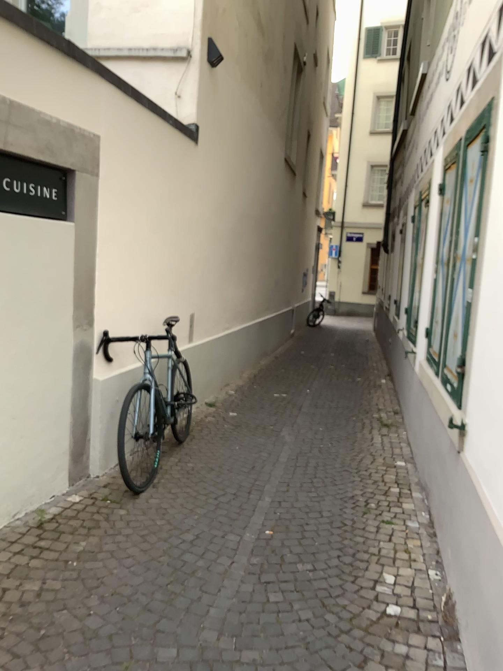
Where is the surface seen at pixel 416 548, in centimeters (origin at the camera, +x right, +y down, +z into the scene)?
(86, 113, 297)

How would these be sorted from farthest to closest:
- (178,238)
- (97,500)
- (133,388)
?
(178,238)
(133,388)
(97,500)

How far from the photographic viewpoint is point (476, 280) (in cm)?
255

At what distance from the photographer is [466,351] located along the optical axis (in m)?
2.74

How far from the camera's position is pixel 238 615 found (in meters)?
2.38

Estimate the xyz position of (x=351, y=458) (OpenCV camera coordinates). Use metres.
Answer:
(0.78, 0.99, 4.45)

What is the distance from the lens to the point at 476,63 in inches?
119

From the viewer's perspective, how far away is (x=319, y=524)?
129 inches

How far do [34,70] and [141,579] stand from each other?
2.48m

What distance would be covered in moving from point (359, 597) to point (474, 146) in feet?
7.42

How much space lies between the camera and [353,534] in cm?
315

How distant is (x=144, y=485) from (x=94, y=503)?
0.41 m

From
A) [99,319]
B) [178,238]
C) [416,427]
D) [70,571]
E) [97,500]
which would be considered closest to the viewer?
[70,571]

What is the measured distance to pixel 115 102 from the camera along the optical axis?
3.56 meters

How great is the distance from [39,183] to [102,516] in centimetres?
182

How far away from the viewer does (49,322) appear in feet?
10.1

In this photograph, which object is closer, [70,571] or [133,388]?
[70,571]

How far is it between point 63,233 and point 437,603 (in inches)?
104

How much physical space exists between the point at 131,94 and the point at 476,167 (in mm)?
2286

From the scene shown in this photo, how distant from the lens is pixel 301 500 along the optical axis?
3627 mm

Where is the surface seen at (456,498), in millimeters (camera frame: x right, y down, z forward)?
(907, 734, 2518)

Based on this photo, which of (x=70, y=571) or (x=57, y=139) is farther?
(x=57, y=139)

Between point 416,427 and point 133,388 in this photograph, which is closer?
point 133,388
